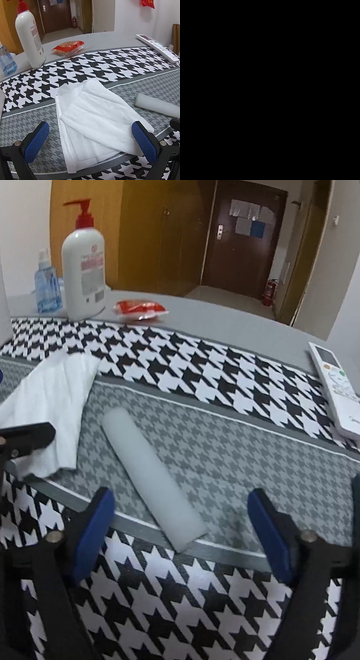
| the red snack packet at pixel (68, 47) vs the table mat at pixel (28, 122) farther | the red snack packet |
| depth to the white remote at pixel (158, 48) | 23.7 cm |
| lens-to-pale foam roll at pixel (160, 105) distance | 12.2 cm |
